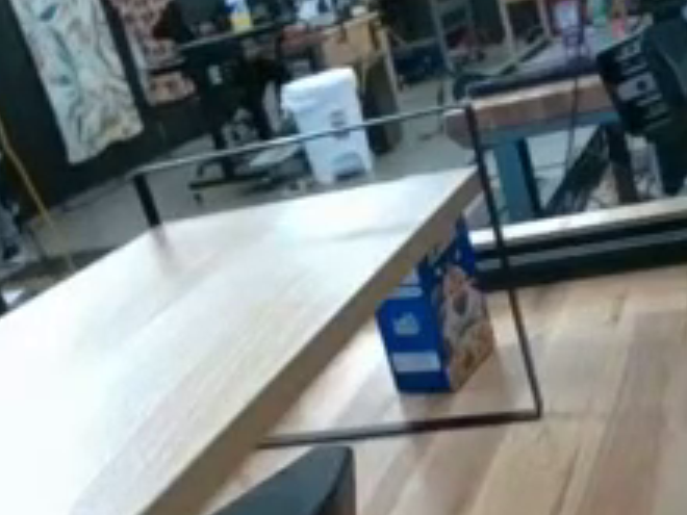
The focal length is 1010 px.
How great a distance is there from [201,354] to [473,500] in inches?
8.03

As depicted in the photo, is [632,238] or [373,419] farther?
[632,238]

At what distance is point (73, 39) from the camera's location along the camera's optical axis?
4521mm

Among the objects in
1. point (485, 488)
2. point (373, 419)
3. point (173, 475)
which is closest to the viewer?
point (173, 475)

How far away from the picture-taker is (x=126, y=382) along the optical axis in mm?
340

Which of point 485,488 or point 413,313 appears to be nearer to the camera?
point 485,488

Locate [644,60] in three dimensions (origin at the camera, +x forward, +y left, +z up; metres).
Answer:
(0.557, -0.169, 0.110)

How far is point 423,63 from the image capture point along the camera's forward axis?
189.76 inches

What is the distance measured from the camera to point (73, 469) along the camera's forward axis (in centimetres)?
28.0

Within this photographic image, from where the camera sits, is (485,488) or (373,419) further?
(373,419)

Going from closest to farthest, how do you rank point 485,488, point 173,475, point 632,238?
point 173,475 → point 485,488 → point 632,238

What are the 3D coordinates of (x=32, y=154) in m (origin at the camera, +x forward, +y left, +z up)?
(4.688, 1.336, 0.443)

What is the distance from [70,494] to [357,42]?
4589 millimetres

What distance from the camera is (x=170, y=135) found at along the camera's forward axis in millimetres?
5048

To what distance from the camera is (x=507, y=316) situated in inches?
28.92

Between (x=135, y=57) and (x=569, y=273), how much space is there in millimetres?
4222

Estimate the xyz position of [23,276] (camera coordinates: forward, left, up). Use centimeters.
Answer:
(472.8, 139.8, -9.2)

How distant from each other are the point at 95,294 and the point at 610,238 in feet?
1.497

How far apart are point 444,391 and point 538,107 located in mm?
1241

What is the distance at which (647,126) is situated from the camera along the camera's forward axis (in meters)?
0.572

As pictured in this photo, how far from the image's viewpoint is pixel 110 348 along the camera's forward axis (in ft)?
1.272

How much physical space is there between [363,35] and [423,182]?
431.1cm

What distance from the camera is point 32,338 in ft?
1.426
